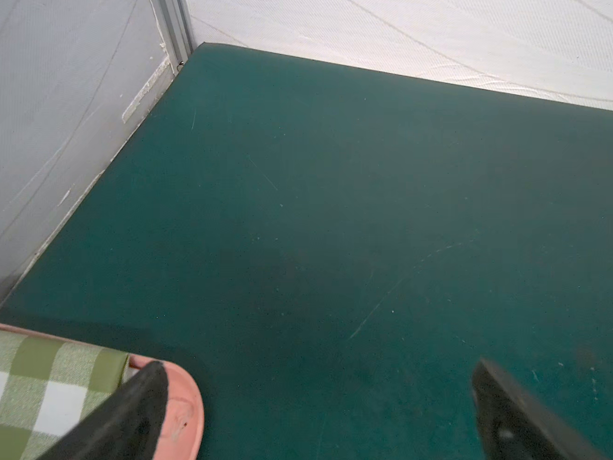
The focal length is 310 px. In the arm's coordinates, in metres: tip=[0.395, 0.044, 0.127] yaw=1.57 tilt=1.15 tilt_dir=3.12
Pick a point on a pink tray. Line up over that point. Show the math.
Pink tray: at (183, 423)
Going straight down, the gripper lands at: (312, 429)
Gap right in the picture ≈ -0.074 m
Gap up in the picture ≈ 0.002 m
Picture right, in the arm's axes = (cos(yaw), sin(yaw)) = (cos(1.57), sin(1.57)) = (0.001, 1.000)
Picture up, in the arm's axes = (-sin(yaw), cos(yaw)) = (-1.000, 0.001)
Move = gap right × picture right + gap up × picture up = -0.074 × (0.001, 1.000) + 0.002 × (-1.000, 0.001) = (-0.002, -0.074) m
Goal = tip + move = (0.395, 0.044) + (-0.002, -0.074) = (0.393, -0.030) m
Distance to move = √((-0.002)² + (-0.074)²) = 0.074 m
Lined up already (within 0.02 m)? 0.074 ≥ 0.02, so no
